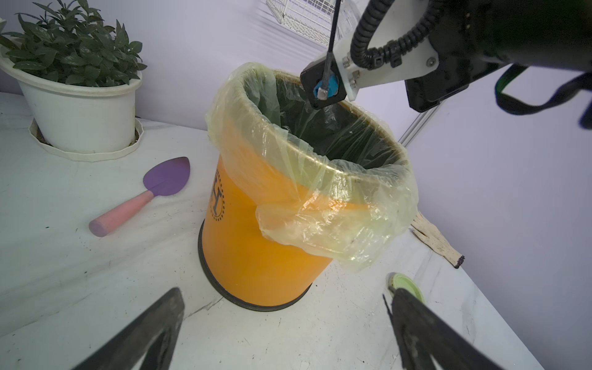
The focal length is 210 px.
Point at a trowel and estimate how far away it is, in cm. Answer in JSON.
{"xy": [150, 192], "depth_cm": 37.4}
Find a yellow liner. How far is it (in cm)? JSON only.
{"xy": [320, 205], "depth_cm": 16.4}
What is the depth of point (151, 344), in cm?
7.3
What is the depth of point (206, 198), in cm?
42.7
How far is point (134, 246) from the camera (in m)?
0.32
